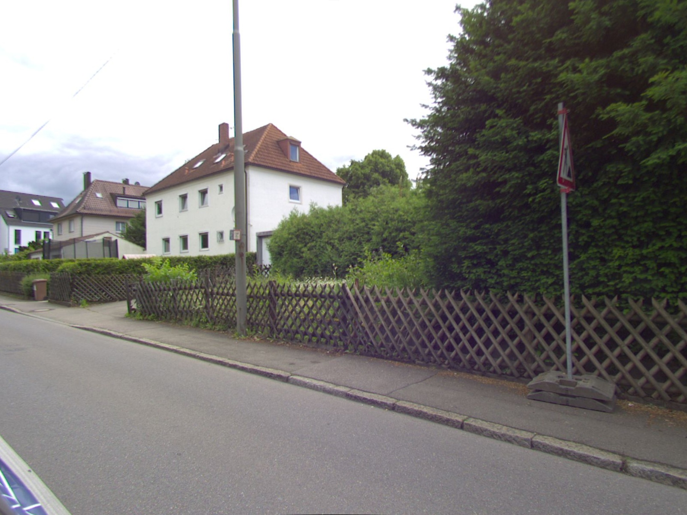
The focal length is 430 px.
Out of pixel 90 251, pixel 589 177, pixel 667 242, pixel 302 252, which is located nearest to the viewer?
pixel 667 242

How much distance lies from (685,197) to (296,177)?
25.0m

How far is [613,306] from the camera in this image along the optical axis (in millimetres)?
4674

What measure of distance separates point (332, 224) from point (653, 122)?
9493 mm

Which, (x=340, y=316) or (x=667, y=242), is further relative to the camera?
(x=340, y=316)

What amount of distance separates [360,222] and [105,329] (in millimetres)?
6911

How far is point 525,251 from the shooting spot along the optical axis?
16.9 feet

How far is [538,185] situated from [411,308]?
9.86 feet

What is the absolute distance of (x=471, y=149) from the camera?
560 cm

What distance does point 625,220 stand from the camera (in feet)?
14.7

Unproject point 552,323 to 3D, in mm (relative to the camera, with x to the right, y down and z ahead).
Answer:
(2408, 739, 4988)

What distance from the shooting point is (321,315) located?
8.22 metres

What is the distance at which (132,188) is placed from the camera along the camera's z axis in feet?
168

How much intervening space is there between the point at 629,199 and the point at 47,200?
92479mm

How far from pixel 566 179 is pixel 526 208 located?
2.33 ft

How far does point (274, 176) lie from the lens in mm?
26622

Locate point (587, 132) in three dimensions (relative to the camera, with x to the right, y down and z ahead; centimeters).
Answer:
(255, -127, 452)

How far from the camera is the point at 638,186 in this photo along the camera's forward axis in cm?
445

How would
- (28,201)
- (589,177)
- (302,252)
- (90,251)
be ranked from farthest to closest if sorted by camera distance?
1. (28,201)
2. (90,251)
3. (302,252)
4. (589,177)

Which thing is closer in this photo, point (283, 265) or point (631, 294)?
point (631, 294)

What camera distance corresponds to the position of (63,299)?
16119 millimetres

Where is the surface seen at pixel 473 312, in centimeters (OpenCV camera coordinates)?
(177, 73, 586)

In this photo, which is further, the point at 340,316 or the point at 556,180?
the point at 340,316
